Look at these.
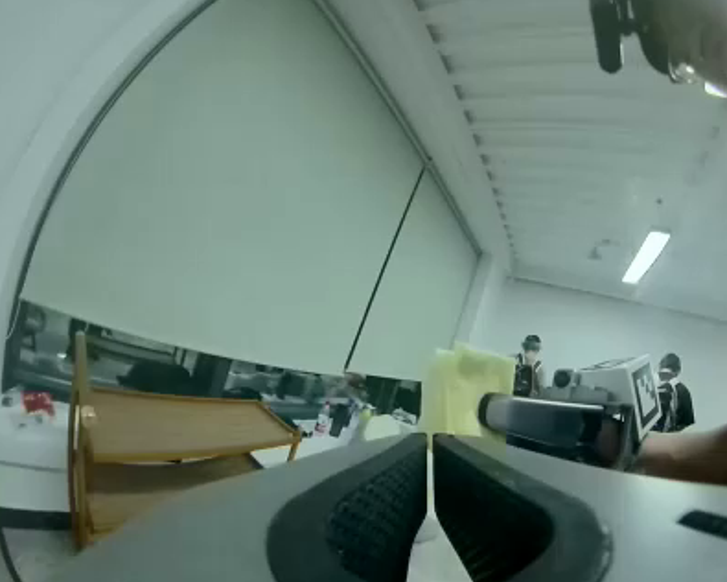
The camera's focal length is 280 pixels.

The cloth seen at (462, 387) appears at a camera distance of 17cm.
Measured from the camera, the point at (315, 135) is 138cm away.
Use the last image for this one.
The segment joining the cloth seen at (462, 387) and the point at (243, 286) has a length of 126cm.
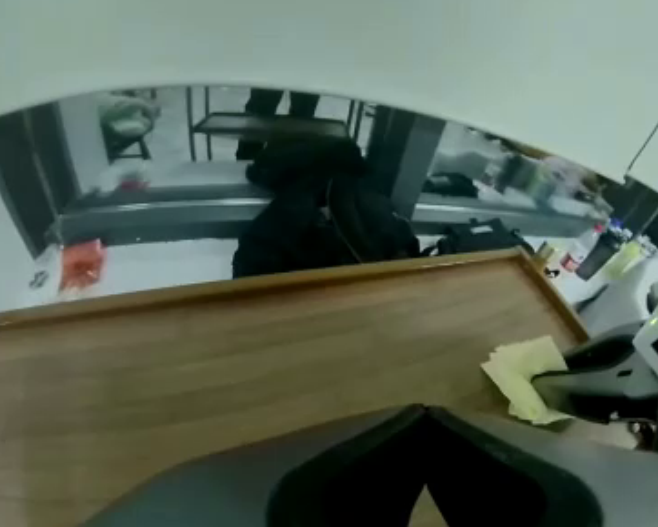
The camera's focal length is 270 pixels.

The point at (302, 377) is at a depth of 19cm.
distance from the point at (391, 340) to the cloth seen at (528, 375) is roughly 12cm
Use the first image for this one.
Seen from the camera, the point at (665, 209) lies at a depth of 154cm.
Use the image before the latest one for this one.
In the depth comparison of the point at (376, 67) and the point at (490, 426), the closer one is the point at (490, 426).
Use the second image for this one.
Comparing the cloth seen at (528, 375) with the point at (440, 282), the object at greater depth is the point at (440, 282).
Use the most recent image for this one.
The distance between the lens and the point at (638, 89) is 36cm.
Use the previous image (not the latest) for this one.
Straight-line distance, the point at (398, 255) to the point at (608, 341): 350cm.
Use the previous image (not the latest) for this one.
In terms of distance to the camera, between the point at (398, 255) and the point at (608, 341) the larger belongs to the point at (608, 341).
